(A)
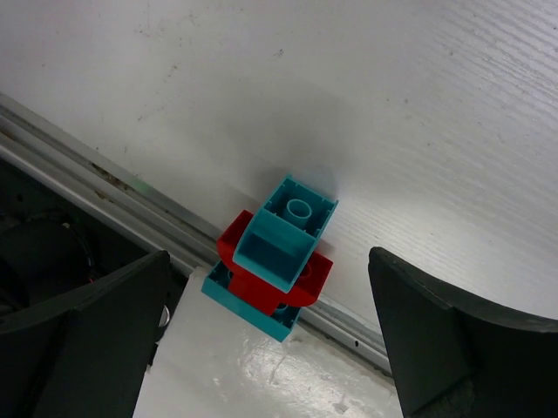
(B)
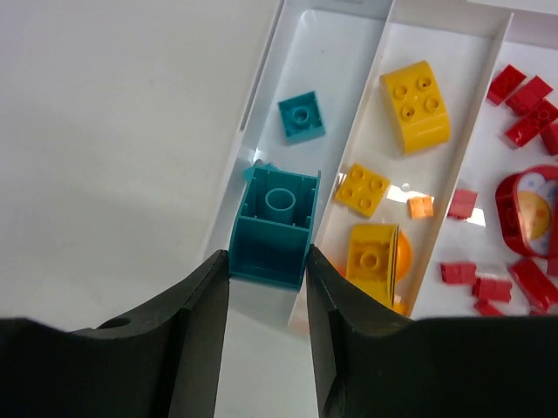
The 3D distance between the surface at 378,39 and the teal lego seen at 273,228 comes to 219 millimetres.
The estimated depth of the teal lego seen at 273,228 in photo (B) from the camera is 142 millimetres.
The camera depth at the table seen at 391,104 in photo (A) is 177 millimetres.
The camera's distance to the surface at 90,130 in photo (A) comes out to 235 millimetres.
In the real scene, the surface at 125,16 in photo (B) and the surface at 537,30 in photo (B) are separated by 364 millimetres, point to point.
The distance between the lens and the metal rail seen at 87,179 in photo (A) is 259 millimetres.
